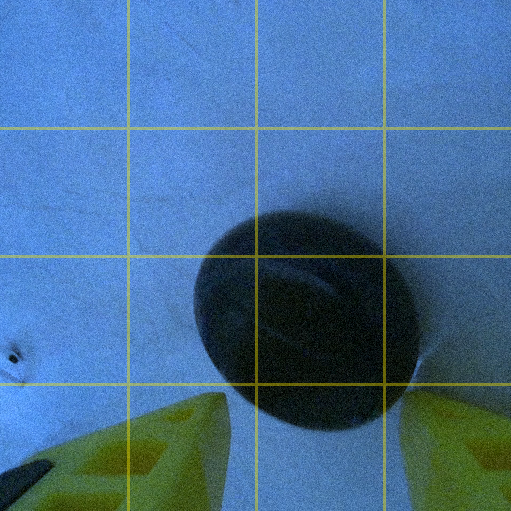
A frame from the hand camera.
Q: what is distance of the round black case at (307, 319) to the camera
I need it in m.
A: It's 0.077 m away.
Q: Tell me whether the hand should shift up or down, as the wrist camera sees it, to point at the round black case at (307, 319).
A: Shift up, then it points at the round black case at (307, 319).
